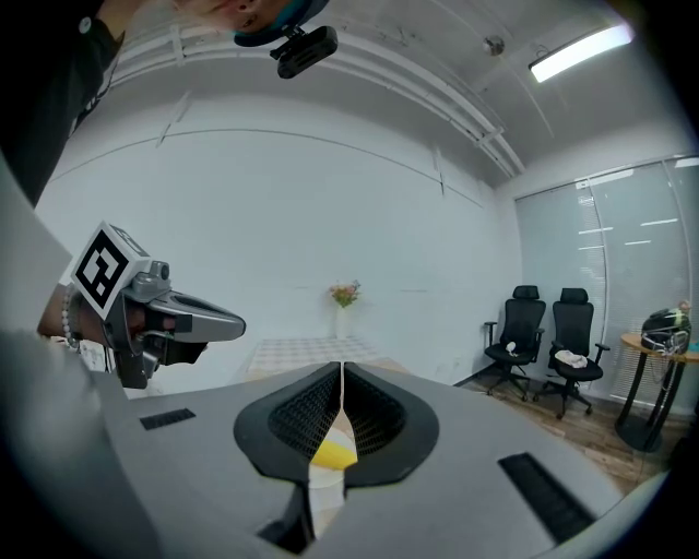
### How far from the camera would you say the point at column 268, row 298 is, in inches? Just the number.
34.5

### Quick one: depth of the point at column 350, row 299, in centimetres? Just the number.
92.1

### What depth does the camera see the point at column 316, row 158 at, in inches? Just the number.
38.2

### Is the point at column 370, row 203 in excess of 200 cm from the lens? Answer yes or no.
No.

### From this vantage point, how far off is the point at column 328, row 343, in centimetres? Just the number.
87.9

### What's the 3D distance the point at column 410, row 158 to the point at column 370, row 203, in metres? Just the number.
0.699

